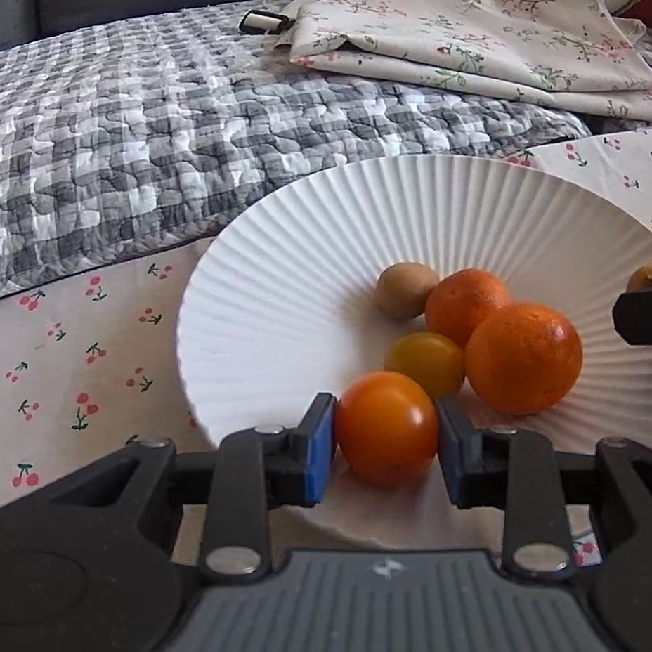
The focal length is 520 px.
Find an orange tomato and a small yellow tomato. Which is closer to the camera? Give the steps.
Orange tomato: pixel (386, 430), depth: about 13.1 cm
Small yellow tomato: pixel (426, 363), depth: about 19.1 cm
Depths: 13.1 < 19.1
Answer: orange tomato
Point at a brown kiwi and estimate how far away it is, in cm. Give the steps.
Location: (406, 291)
Edge pixels: (388, 318), (417, 263)
Apparent size = sqrt((417 - 388)^2 + (318 - 263)^2) = 62 px
Real size: about 2.7 cm
Distance from the camera = focal length * real size / apparent size = 520 * 2.7 / 62 = 22.6 cm
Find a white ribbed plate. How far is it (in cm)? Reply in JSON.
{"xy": [281, 261], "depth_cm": 23.2}
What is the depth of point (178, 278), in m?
0.263
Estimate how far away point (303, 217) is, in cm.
24.9
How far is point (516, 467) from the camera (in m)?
0.086
